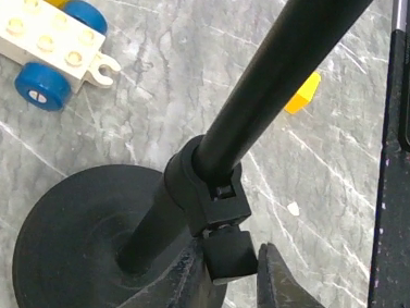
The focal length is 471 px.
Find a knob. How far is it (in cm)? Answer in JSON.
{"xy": [231, 255], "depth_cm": 13.3}
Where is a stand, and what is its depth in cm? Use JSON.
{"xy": [279, 69], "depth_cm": 9.4}
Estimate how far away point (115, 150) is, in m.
0.282
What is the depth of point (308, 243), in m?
0.330
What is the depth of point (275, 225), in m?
0.321
